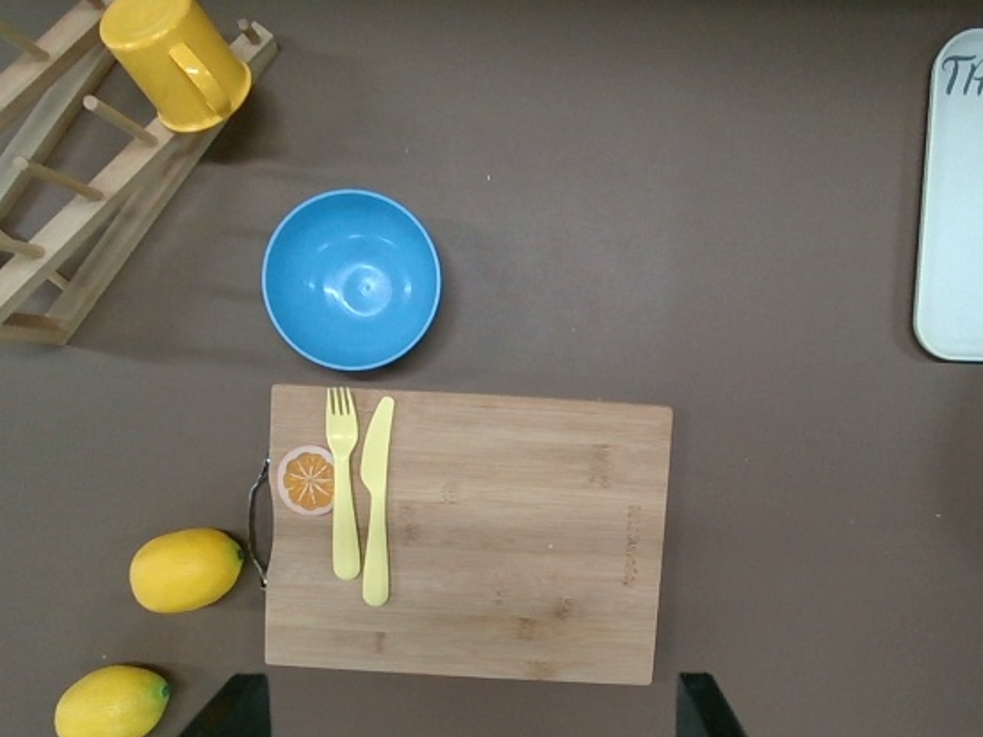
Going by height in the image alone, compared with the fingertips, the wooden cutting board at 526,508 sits higher.
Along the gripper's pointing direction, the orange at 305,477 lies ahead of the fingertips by 40.0 cm.
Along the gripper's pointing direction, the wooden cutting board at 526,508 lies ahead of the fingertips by 40.5 cm.
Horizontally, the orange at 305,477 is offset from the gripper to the left.
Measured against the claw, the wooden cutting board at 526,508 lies right.
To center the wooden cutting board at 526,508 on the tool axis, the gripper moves 1.6 cm to the right and 4.0 cm down.
